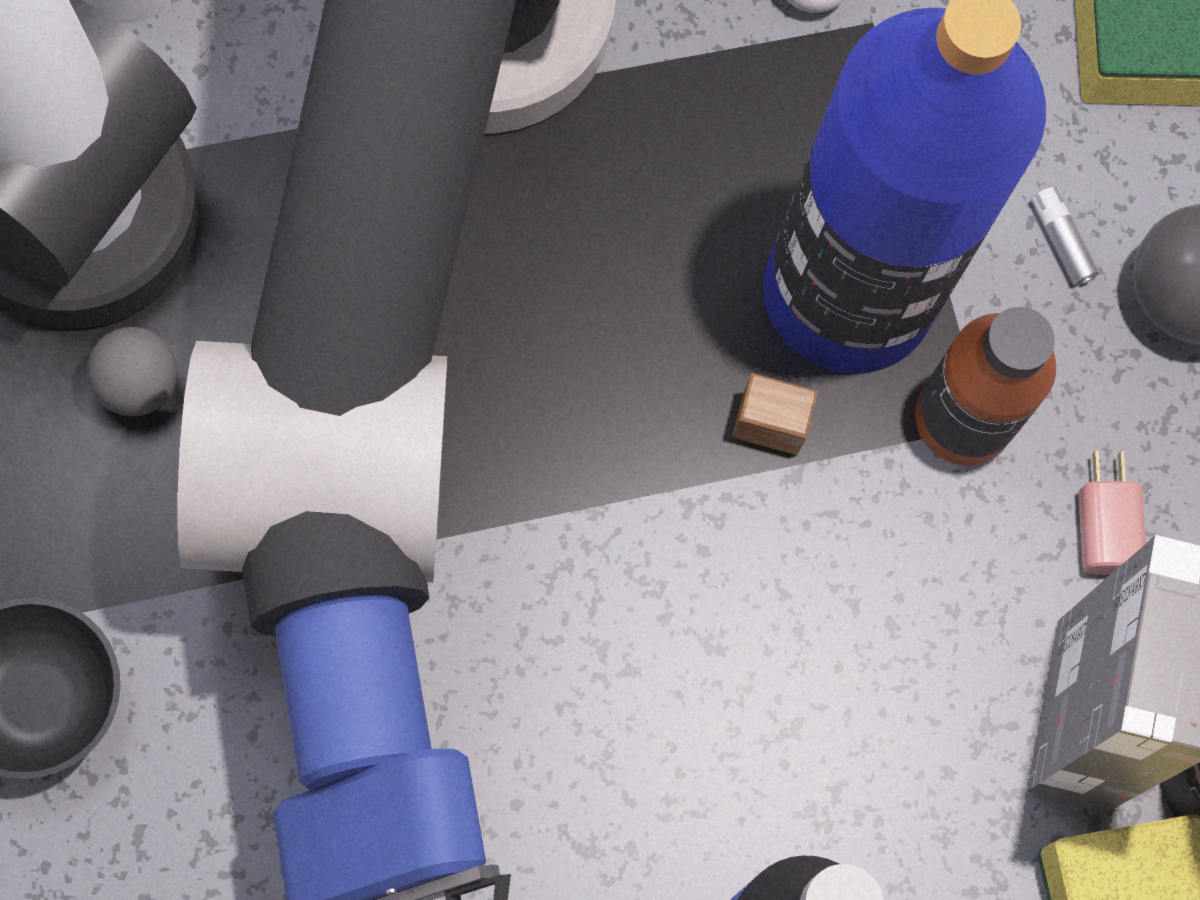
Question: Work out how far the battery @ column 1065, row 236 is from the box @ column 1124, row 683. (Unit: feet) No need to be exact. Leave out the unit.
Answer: 1

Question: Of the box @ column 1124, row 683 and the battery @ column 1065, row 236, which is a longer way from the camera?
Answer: battery

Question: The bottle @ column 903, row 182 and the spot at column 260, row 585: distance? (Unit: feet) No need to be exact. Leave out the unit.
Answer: 1

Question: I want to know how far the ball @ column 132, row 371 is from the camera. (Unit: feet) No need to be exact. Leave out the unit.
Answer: 4

